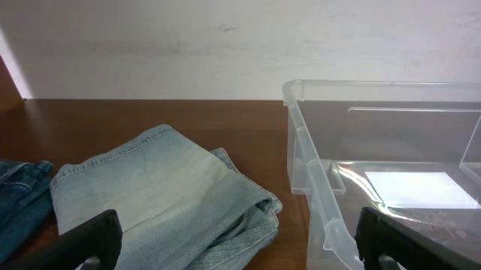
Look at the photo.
How far apart sideways are the gripper tips and the light-blue denim garment at (196, 212), and in what direction? Answer: Left 1.9 inches.
What's the horizontal offset of the dark blue garment at (25, 199) from the tool tip in this view? Answer: Left 9.8 inches.
Would a 3 inches advance of the TCP along its approach vector fall short of the light-blue denim garment at (196, 212)? Answer: Yes.
What is the remaining forward travel for the fingers to reach the dark blue garment at (25, 199)? Answer: About 5.7 inches.
